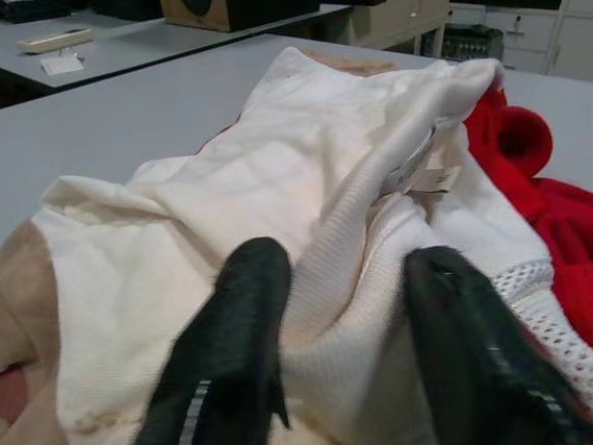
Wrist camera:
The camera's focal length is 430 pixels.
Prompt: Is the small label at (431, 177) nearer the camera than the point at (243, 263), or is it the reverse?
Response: The point at (243, 263).

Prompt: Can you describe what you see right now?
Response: I see a pile of white, tan and red clothes on a grey table, with my two dark gripper fingers in front and cabinets in the background.

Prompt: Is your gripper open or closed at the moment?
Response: It's open.

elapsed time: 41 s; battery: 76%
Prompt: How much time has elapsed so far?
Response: 41 seconds have elapsed.

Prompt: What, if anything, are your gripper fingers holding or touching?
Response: My fingers are on either side of a fold of white fabric, but I can't tell whether they are touching it.

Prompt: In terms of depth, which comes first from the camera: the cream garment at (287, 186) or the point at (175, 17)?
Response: The cream garment at (287, 186).

